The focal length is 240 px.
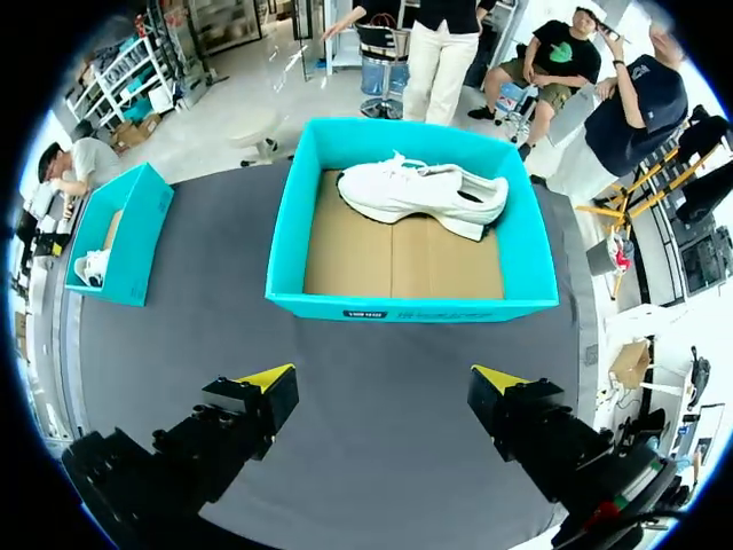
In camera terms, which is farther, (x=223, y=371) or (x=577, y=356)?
(x=577, y=356)

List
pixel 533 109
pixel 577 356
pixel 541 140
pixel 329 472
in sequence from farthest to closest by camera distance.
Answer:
pixel 541 140, pixel 533 109, pixel 577 356, pixel 329 472

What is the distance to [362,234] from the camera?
16.20 inches

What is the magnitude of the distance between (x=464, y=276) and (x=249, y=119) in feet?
4.463

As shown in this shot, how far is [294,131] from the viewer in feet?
4.824

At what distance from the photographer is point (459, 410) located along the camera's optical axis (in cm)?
35.1

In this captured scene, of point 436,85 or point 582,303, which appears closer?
point 582,303

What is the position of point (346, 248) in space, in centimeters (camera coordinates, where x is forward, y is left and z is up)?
(40.1, 6.4, 5.7)

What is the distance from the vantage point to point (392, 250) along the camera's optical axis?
40.9 cm

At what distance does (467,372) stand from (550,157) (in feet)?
7.967

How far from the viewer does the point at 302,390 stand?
338 mm

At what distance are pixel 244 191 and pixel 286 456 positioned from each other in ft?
1.693

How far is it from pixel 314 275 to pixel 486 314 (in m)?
0.272

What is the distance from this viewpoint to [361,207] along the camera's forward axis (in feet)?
1.299

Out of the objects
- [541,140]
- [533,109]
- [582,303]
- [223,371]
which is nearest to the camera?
[223,371]

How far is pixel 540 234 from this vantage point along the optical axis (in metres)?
0.307

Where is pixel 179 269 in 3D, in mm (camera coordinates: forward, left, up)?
(364, 425, 25)

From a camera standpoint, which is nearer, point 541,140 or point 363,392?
point 363,392

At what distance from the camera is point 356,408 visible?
0.339 meters

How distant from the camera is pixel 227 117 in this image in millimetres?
1505

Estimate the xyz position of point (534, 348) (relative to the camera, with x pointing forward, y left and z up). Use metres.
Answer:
(0.391, -0.291, -0.130)

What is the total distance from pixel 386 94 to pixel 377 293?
1818 mm

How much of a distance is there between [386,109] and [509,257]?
5.727 ft
